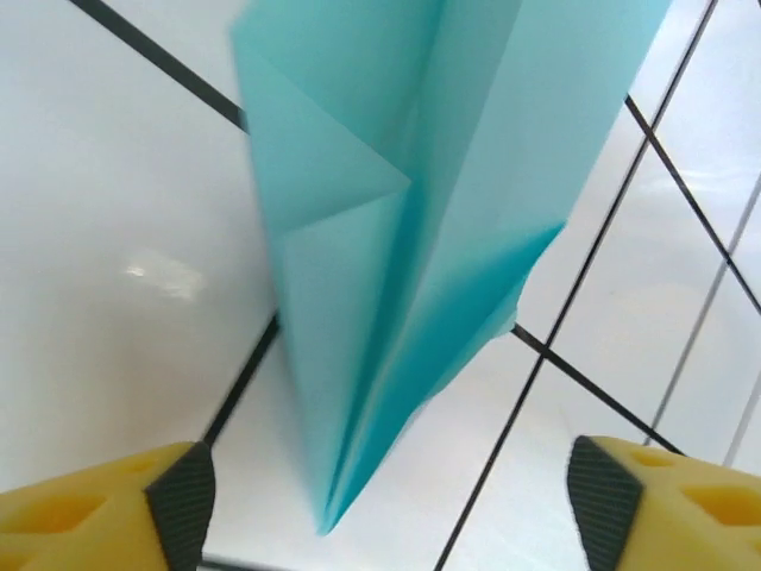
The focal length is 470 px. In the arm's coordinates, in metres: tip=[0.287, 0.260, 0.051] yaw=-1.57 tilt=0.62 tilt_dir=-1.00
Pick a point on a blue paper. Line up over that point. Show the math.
Blue paper: at (429, 133)
Going straight down, the gripper lands at: (309, 398)
Offset right in the image: about 0.039 m
Offset up in the image: about 0.072 m
Image right, in the arm's axes = (cos(yaw), sin(yaw)) = (cos(-1.57), sin(-1.57)) = (0.001, -1.000)
Image up, in the arm's axes = (-sin(yaw), cos(yaw)) = (1.000, 0.001)
Move = offset right * image right + offset up * image up = 0.039 * (0.001, -1.000) + 0.072 * (1.000, 0.001) = (0.072, -0.039) m
Target = tip + move = (0.287, 0.260) + (0.072, -0.039) = (0.359, 0.221) m
Length of the move = sqrt(0.072^2 + (-0.039)^2) = 0.082 m
Lined up already (within 0.02 m)? 0.082 >= 0.02, so no
